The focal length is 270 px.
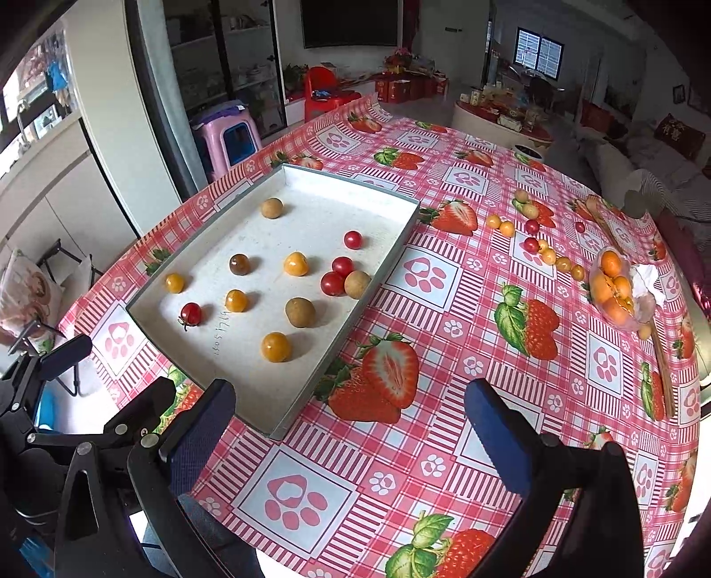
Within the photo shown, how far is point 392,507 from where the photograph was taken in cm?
15.7

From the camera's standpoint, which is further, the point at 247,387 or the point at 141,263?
the point at 141,263

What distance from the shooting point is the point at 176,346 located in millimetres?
226

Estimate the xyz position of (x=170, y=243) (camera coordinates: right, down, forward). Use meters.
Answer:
(-0.219, -0.074, 0.280)

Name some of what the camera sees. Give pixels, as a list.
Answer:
- clear plastic bag [616, 288]

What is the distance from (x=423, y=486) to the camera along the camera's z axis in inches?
6.49

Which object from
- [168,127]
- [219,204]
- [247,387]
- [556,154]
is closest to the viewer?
[247,387]

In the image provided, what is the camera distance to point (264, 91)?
1.45m

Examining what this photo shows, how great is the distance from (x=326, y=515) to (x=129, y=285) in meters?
0.31

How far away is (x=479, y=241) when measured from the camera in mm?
308

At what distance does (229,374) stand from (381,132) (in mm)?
549

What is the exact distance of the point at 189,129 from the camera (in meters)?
0.91

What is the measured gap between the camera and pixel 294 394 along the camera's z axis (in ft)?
0.68

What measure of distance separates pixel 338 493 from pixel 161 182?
137.8cm

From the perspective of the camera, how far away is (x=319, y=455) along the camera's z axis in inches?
7.14

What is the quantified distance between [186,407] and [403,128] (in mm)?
655

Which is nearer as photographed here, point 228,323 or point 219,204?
point 228,323

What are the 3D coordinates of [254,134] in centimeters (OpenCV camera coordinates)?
(-52.6, -94.9, 125.1)
